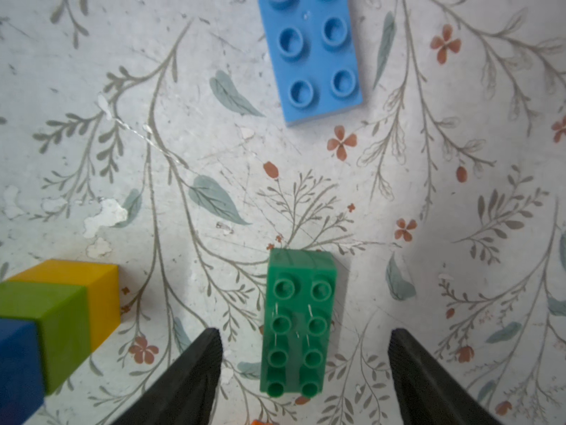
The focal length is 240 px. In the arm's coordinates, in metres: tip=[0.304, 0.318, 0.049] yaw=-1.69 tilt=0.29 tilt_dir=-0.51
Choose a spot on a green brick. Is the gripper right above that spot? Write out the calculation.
Green brick: at (301, 272)
Where the gripper would land: (302, 318)
Gap right in the image: about -0.001 m
Gap up in the image: about 0.021 m
Image right, in the arm's axes = (cos(yaw), sin(yaw)) = (cos(-1.69), sin(-1.69)) = (-0.119, -0.993)
Image up, in the arm's axes = (-sin(yaw), cos(yaw)) = (0.993, -0.119)
Move = gap right * image right + gap up * image up = -0.001 * (-0.119, -0.993) + 0.021 * (0.993, -0.119) = (0.021, -0.002) m
Goal = tip + move = (0.304, 0.318) + (0.021, -0.002) = (0.325, 0.316) m
Length of the move = sqrt(0.021^2 + (-0.002)^2) = 0.021 m
Lined up (within 0.02 m)? 0.021 >= 0.02, so no
